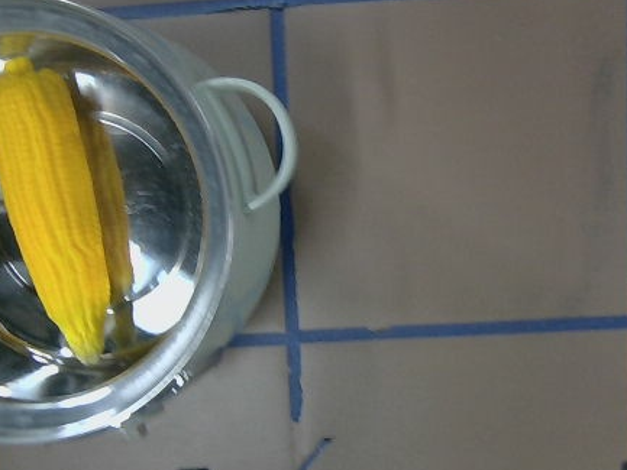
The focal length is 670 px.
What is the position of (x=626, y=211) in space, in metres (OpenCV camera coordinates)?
(0.215, -0.016, 0.448)

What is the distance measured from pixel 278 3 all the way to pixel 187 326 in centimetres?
23.7

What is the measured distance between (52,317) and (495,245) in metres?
0.29

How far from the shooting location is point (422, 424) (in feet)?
1.58

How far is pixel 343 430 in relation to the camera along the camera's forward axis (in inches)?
19.22

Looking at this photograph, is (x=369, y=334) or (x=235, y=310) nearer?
(x=235, y=310)

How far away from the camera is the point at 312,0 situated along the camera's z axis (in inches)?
18.22

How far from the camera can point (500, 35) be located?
17.66 inches

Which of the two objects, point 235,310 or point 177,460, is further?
point 177,460

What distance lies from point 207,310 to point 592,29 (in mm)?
313

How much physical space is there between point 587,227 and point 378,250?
0.14 meters

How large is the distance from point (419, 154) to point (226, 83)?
0.16 meters

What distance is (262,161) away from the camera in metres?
0.40

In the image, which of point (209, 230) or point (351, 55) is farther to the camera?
point (351, 55)

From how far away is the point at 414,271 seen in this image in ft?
1.54

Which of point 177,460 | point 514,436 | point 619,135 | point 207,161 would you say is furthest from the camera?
point 177,460

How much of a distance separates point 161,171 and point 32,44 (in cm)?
10.7

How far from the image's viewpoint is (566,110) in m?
0.45

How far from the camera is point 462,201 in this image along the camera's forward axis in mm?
462

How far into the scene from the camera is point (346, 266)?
47.6cm

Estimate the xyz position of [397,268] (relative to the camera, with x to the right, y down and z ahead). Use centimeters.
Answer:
(5.9, 2.4, 47.2)

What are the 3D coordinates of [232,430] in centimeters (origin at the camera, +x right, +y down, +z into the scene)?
(-5.9, 14.4, 49.8)

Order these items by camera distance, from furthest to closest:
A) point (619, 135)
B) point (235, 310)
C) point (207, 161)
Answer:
point (619, 135) > point (235, 310) > point (207, 161)
